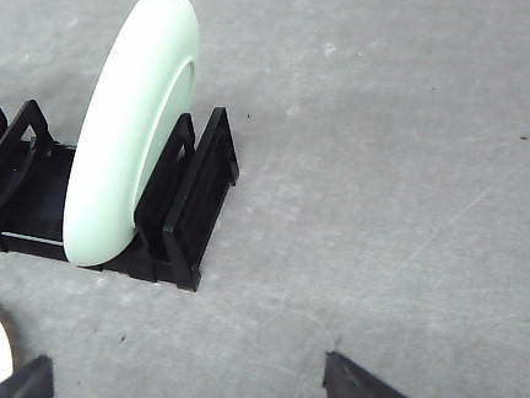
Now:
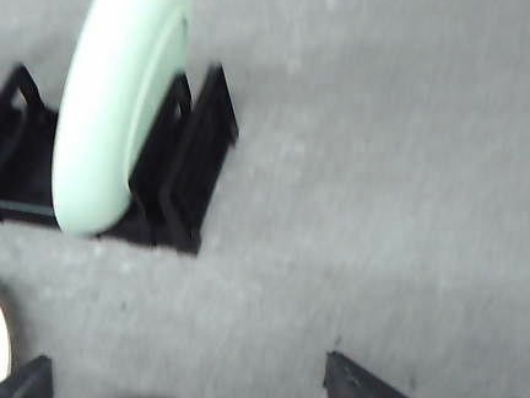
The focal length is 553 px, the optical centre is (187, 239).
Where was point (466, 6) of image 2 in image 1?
[457, 61]
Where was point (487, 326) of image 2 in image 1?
[475, 367]
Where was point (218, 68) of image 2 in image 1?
[222, 109]
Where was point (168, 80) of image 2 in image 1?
[174, 120]
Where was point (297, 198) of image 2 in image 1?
[294, 237]
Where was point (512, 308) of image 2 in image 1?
[499, 351]
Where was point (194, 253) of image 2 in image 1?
[193, 288]
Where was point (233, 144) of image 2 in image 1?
[234, 183]
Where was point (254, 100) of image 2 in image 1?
[254, 141]
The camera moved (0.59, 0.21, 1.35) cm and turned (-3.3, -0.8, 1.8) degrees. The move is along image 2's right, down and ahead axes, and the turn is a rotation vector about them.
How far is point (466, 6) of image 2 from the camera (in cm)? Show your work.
Match in image 1: (457, 61)
Lens distortion: small
Corrected for the turn = (457, 61) rotated by (3.3, 0.8, -1.8) degrees = (466, 15)
Disparity in y = 15 - 6 = 9 px, too small to triangulate
Estimated depth ≈ 47.4 cm
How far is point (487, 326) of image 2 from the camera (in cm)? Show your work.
Match in image 1: (475, 367)
Lens distortion: small
Corrected for the turn = (475, 367) rotated by (3.3, 0.8, -1.8) degrees = (485, 326)
Disparity in x = 485 - 487 = -2 px, too small to triangulate
Estimated depth ≈ 33.7 cm
